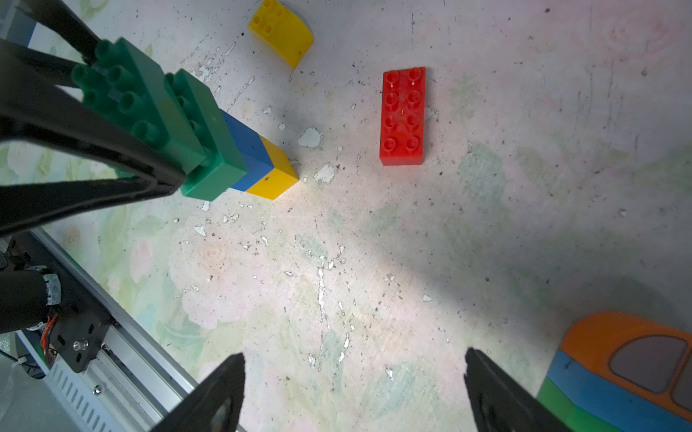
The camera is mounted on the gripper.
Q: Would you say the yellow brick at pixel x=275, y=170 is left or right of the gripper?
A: left
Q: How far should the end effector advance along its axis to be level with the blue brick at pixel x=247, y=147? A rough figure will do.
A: 101 millimeters
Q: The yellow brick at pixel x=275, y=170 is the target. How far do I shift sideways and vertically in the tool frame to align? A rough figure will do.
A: left: 58 millimeters / up: 38 millimeters
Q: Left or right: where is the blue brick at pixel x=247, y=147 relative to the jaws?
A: left
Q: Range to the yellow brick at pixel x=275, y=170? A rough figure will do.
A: 187 millimeters
